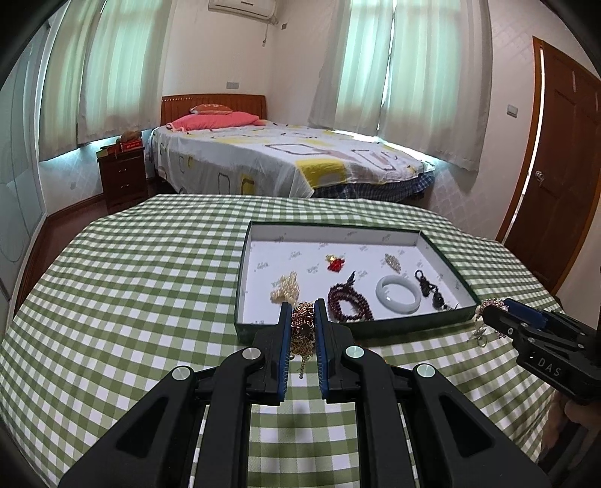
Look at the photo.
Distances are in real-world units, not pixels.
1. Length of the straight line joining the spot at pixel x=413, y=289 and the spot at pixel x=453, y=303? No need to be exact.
8 cm or so.
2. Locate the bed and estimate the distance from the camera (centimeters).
x=282, y=158, 67 cm
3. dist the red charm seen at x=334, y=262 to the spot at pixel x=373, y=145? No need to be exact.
That's roughly 151 cm.
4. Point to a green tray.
x=394, y=329
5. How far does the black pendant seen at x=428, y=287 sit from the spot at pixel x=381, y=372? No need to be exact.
approx 31 cm
